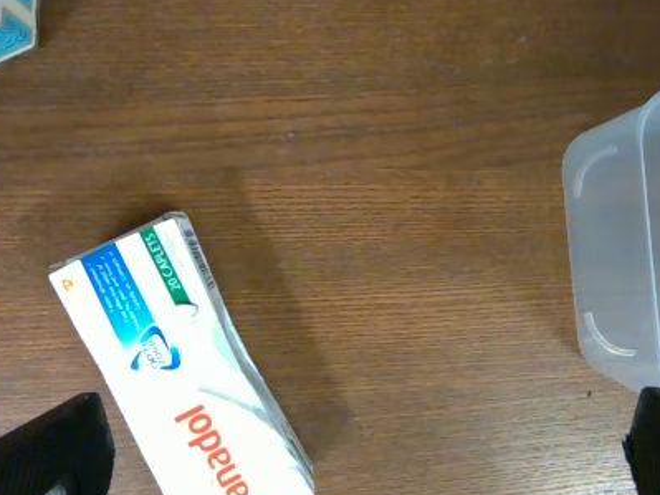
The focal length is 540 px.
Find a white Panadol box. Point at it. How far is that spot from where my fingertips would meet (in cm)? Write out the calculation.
Where the fingertips would meet: at (370, 420), depth ≈ 9.5 cm
White Panadol box: at (136, 288), depth ≈ 19.0 cm
Forward = object depth - fingertip depth = 19.0 - 9.5 = 9.5 cm
Right of the fingertips ≈ -8.4 cm
Down from the fingertips ≈ -1.3 cm
Distance = √(forward² + right² + down²) = √(9.5² + (-8.4)² + (-1.3)²) = 12.7 cm
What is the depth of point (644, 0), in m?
0.261
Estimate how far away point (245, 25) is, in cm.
23.4
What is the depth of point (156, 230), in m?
0.194
